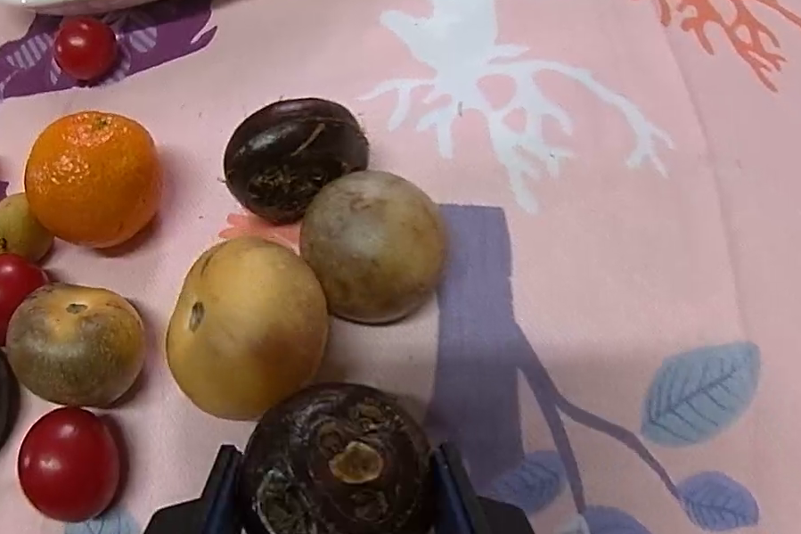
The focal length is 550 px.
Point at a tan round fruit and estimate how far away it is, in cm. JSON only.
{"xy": [247, 326], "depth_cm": 12.2}
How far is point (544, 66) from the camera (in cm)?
17.9
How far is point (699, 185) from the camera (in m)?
0.153
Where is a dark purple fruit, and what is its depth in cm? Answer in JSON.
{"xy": [339, 480], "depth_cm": 10.5}
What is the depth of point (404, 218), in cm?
13.5
